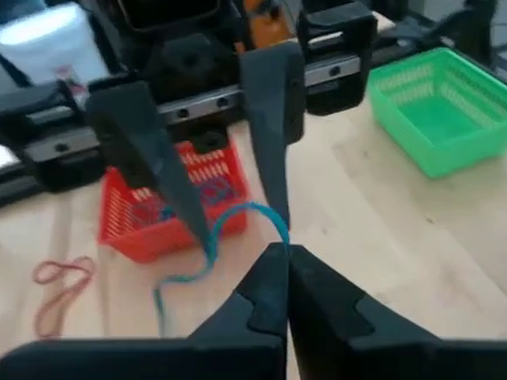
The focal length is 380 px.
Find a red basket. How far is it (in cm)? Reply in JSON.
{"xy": [143, 236], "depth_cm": 35.7}
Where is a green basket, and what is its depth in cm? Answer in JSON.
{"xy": [449, 110], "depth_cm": 45.6}
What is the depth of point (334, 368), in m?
0.063
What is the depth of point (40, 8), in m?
2.037
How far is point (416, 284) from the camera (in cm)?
32.0
